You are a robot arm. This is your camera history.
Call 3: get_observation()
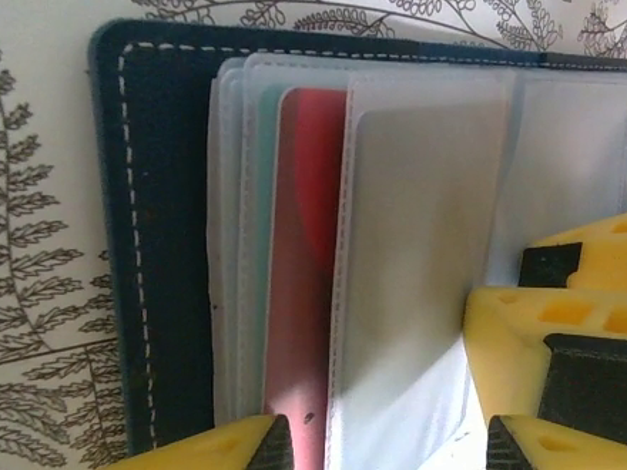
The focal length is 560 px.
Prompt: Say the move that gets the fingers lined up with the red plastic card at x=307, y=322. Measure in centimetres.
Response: Left: 1 cm, up: 2 cm.

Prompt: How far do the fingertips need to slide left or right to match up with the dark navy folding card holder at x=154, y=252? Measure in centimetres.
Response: Left: 3 cm.

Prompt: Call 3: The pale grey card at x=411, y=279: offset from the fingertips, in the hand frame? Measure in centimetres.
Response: Right: 0 cm, up: 2 cm, forward: 3 cm.

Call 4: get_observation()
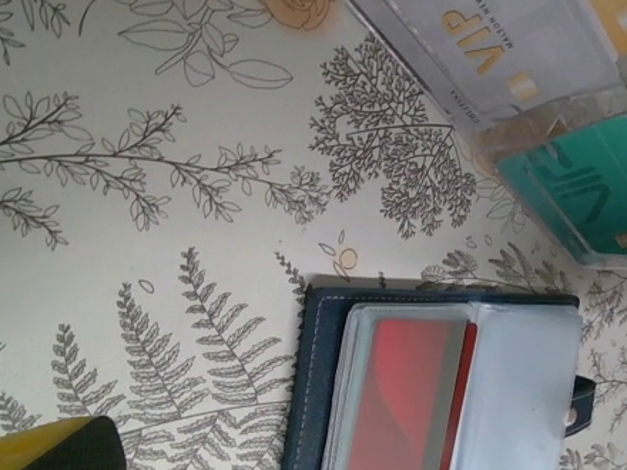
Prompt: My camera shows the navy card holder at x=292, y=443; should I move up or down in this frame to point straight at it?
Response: Down.

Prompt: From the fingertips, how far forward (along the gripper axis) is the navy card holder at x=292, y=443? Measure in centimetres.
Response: 7 cm.

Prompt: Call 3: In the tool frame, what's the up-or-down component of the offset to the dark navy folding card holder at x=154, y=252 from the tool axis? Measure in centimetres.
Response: Up: 3 cm.

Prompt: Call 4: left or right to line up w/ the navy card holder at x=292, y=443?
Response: Left.

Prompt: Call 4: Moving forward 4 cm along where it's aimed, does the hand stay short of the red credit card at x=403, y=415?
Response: Yes.

